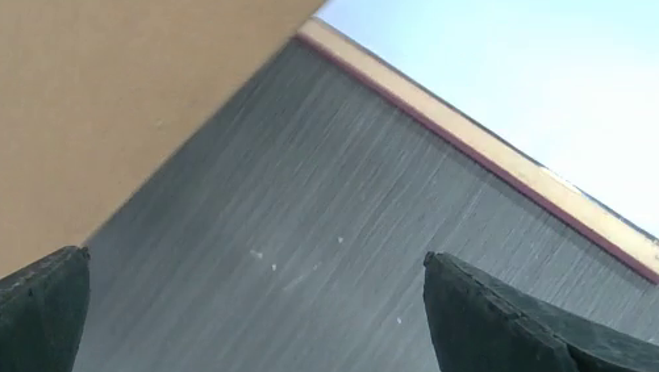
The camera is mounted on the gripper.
farther item, pixel column 574, row 170 vs pixel column 545, row 334	Pixel column 574, row 170.
measured depth of pixel column 8, row 228	27.4 cm.
line length pixel column 59, row 124 to pixel column 574, row 170	33.9 cm.
real distance pixel column 545, row 334 to pixel column 278, row 55	42.6 cm.
pixel column 59, row 124 vs pixel column 520, row 54 closest	Pixel column 59, row 124.
pixel column 458, row 226 distance to camera	42.6 cm.
estimated depth of pixel column 278, row 55	49.0 cm.
